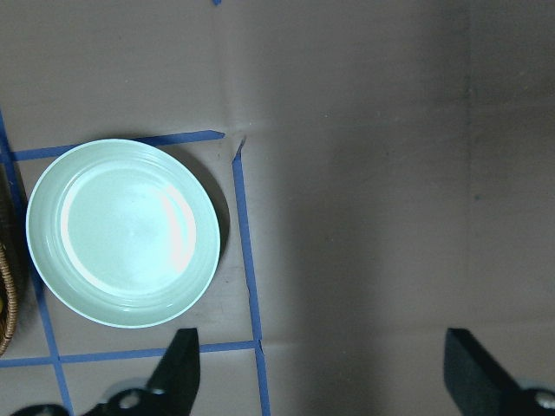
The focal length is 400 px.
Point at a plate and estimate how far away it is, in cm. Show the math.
Position in the image: (124, 231)
Edge pixels: (33, 189), (212, 278)
Apparent size = √((212 − 33)² + (278 − 189)²) = 200 px
Physical size ≈ 19.8 cm
Depth = focal length × physical size ÷ apparent size = 400 × 19.8 ÷ 200 = 39.6 cm
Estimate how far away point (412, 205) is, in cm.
42.0
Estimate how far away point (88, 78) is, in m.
0.399
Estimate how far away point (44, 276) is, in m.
0.416
